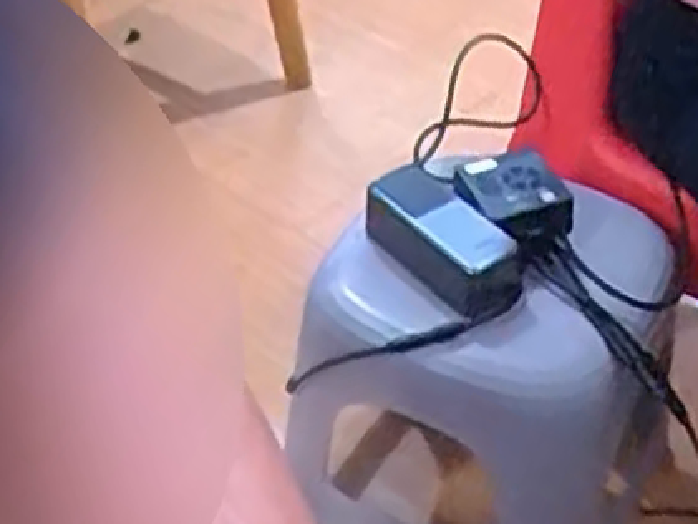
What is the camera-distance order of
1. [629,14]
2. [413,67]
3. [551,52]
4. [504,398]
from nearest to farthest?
[504,398] < [629,14] < [551,52] < [413,67]

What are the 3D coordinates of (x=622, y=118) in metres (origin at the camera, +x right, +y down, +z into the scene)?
(0.290, -0.152, 1.173)

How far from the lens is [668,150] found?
1149 mm

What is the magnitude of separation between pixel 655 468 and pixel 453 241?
394mm

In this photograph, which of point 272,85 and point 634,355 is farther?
point 272,85

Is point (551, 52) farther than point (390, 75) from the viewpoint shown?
No

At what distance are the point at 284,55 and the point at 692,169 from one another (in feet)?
2.729

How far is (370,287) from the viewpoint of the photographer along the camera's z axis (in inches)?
36.52

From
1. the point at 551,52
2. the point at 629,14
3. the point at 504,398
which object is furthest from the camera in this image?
the point at 551,52

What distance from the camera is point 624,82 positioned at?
3.757 ft

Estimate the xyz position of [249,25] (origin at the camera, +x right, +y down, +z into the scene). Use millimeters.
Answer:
(-160, -382, 1830)

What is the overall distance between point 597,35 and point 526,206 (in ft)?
1.047

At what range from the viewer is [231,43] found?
1.871 metres

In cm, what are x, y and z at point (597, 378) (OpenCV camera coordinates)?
(19.5, 9.2, 87.0)

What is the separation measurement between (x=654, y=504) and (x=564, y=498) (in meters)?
0.226

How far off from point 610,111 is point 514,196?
0.295m

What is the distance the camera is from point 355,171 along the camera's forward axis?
1623 millimetres

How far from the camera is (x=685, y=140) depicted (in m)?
1.116

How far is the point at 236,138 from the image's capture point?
1.763 meters

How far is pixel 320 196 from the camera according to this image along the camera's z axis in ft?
5.322

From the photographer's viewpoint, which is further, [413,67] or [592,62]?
[413,67]

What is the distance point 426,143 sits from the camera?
3.312 feet

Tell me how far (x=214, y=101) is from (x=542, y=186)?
105.3 centimetres
